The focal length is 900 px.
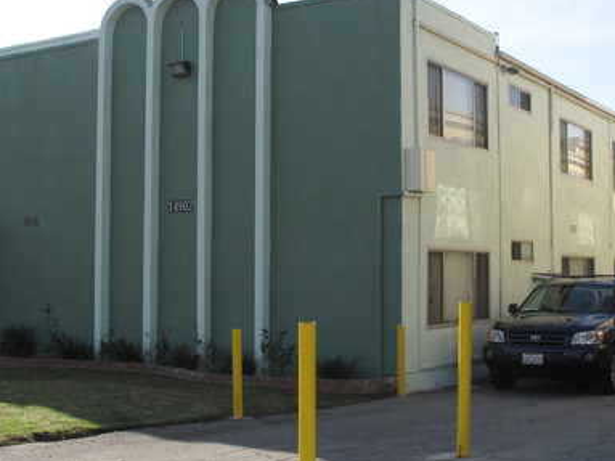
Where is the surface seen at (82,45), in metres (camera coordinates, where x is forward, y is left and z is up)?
(18.11, 4.49, 3.69)

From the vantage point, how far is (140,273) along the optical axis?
16845mm

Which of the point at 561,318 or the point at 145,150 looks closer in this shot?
the point at 561,318

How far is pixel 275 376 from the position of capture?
577 inches

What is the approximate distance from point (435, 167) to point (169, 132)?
4.96 meters

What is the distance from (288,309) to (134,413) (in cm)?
436

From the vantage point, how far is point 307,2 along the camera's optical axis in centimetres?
1495

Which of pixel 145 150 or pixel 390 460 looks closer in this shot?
pixel 390 460

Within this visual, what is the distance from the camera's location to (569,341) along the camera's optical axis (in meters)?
13.4

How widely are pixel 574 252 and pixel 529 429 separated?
1217 cm

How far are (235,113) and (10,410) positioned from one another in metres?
6.68

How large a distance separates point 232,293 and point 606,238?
41.0 ft

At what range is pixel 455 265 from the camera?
1583 cm

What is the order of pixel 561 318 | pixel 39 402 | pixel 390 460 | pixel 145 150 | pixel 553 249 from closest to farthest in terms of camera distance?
pixel 390 460, pixel 39 402, pixel 561 318, pixel 145 150, pixel 553 249

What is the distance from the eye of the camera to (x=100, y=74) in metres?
17.4

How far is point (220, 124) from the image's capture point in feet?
52.0

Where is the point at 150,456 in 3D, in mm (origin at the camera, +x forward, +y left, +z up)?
(8687, 1497, -2157)

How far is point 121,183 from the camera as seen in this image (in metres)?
17.3

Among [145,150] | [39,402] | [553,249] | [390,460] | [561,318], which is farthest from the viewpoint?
[553,249]

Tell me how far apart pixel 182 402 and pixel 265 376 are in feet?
8.71

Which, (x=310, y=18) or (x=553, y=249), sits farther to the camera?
(x=553, y=249)

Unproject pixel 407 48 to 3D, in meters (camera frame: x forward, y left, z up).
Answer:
(14.20, -1.58, 2.88)

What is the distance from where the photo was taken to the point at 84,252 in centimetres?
1774
